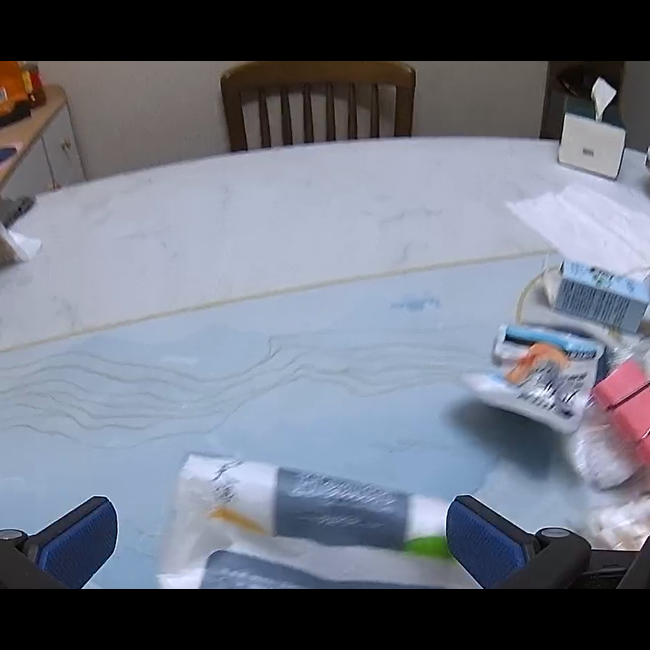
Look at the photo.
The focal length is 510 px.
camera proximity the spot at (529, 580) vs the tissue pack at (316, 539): The spot at (529, 580).
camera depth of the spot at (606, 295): 334 mm.
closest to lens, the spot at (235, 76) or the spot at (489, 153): The spot at (489, 153).
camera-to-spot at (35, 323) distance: 356 mm.
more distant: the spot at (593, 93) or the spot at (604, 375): The spot at (593, 93).
